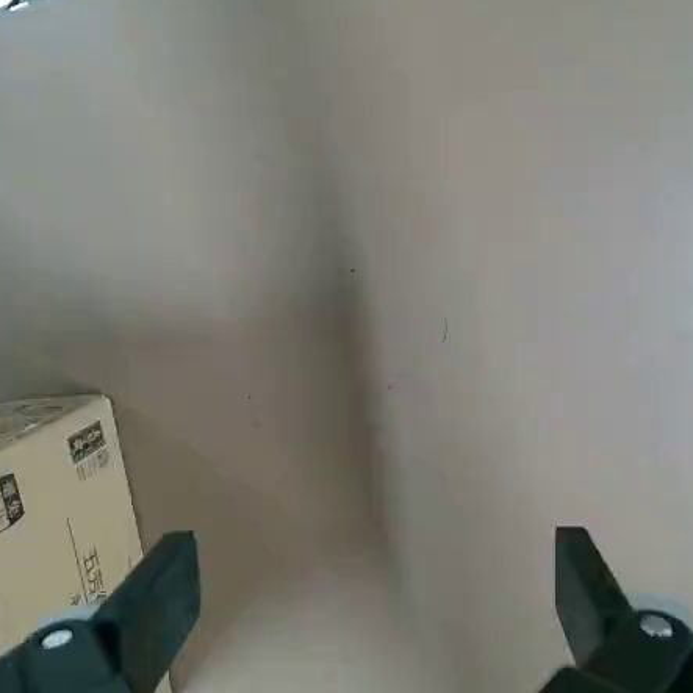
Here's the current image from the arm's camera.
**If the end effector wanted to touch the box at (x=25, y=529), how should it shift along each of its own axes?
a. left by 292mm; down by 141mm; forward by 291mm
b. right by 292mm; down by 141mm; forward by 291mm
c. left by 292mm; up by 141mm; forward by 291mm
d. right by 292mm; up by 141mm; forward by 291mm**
a.

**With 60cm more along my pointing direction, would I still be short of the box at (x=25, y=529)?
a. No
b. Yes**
a.

